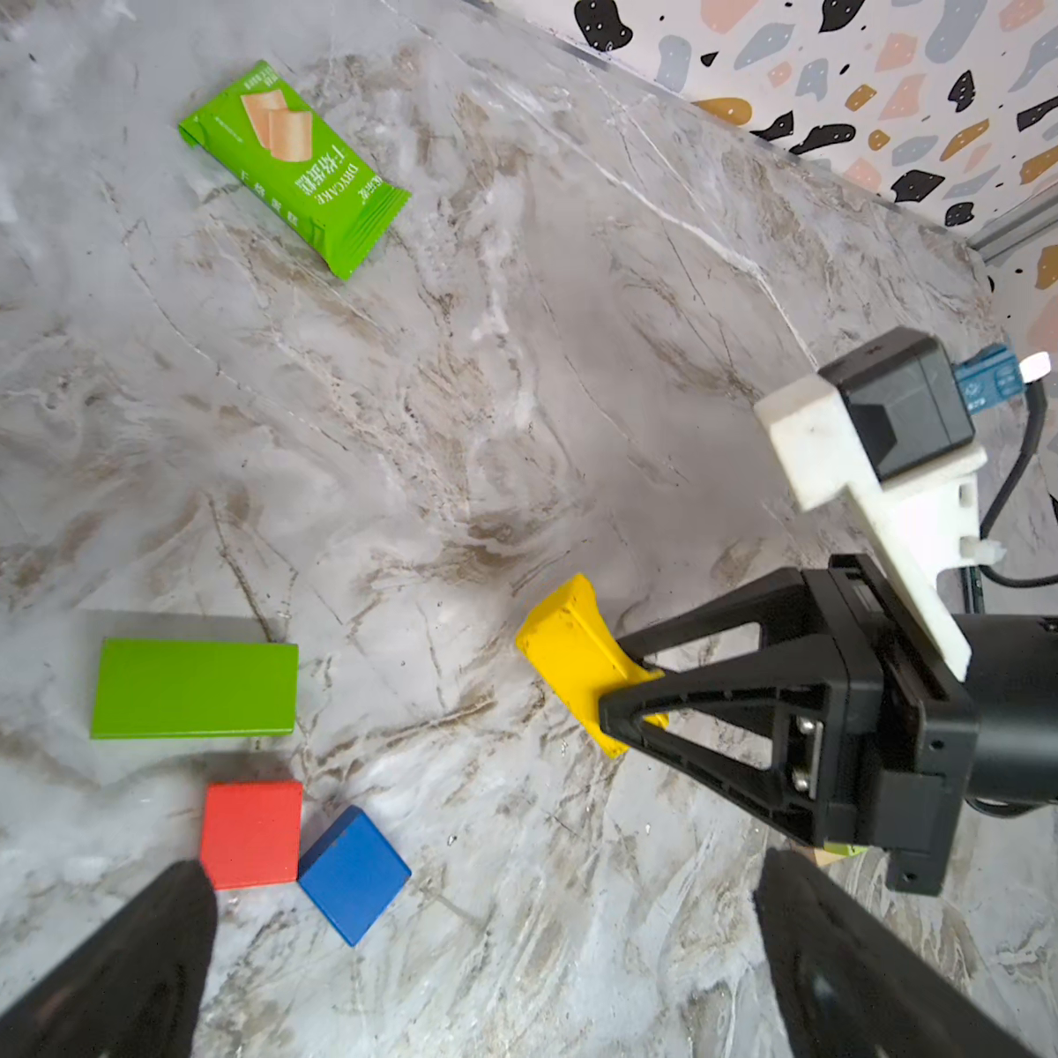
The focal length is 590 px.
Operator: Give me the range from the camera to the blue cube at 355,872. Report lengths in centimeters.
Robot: 21
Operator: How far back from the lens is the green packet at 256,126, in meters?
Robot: 0.25
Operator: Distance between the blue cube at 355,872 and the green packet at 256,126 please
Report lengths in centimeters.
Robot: 28
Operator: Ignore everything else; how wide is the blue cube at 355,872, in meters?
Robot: 0.03
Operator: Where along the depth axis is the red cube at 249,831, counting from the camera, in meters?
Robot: 0.19
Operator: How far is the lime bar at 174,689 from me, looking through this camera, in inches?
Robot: 8
